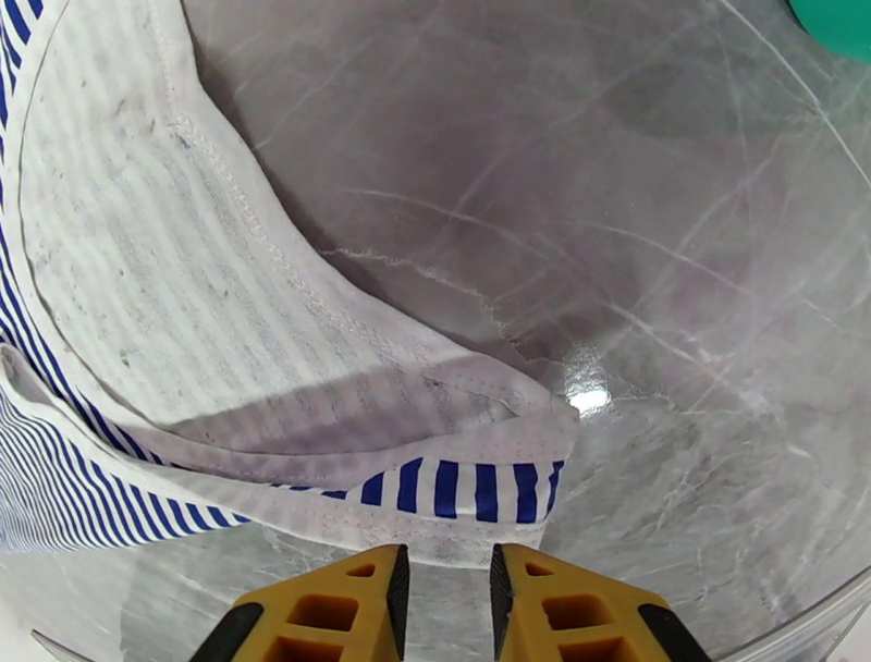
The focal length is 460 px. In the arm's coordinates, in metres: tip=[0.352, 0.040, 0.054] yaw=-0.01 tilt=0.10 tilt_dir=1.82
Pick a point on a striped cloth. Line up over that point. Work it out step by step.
Striped cloth: pixel (385, 432)
Where the gripper would land: (460, 452)
Gap right in the picture ≈ -0.021 m
Gap up in the picture ≈ 0.005 m
Picture right, in the arm's axes = (cos(yaw), sin(yaw)) = (cos(-0.01), sin(-0.01)) = (1.000, -0.010)
Picture up, in the arm's axes = (-sin(yaw), cos(yaw)) = (0.010, 1.000)
Move = gap right · picture right + gap up · picture up = -0.021 · (1.000, -0.010) + 0.005 · (0.010, 1.000) = (-0.021, 0.005) m
Target = tip + move = (0.352, 0.040) + (-0.021, 0.005) = (0.331, 0.045) m
Distance to move = √((-0.021)² + 0.005²) = 0.022 m
Already lined up (within 0.02 m)? 0.022 ≥ 0.02, so no
